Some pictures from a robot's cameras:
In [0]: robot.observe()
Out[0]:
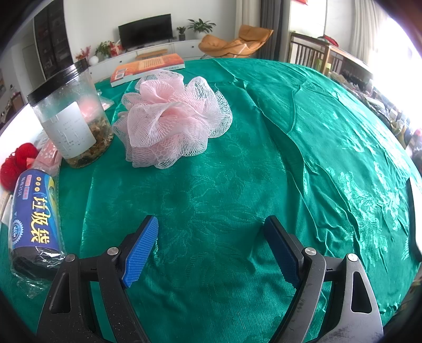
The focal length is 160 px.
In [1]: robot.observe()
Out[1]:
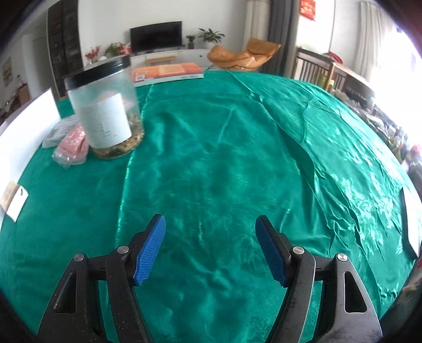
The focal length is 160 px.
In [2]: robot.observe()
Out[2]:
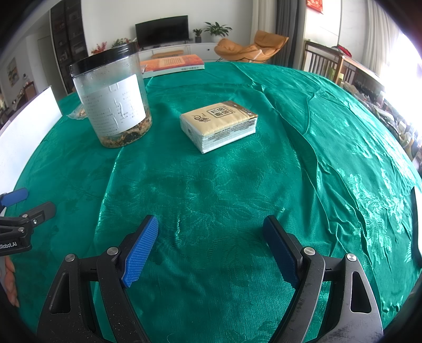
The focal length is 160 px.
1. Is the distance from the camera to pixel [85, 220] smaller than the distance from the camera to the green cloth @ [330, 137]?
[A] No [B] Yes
B
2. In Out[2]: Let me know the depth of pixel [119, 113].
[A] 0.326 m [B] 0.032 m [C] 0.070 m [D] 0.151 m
D
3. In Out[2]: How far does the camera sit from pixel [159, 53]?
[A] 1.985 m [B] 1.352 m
A
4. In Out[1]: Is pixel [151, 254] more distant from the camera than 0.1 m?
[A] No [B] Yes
A
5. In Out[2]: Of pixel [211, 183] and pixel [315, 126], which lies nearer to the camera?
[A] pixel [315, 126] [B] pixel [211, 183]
B
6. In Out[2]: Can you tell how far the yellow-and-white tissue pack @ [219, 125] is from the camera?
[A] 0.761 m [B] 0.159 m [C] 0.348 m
B
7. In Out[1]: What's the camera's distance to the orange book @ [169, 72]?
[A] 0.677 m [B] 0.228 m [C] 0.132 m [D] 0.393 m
D
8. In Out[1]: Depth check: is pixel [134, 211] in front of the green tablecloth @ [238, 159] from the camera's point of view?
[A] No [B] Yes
B
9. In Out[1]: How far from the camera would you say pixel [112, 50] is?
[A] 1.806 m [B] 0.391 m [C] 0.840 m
A
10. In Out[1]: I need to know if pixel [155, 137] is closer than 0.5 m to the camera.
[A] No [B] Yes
B
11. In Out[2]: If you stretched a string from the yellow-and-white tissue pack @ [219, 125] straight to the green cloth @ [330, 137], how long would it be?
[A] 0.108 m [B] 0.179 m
B
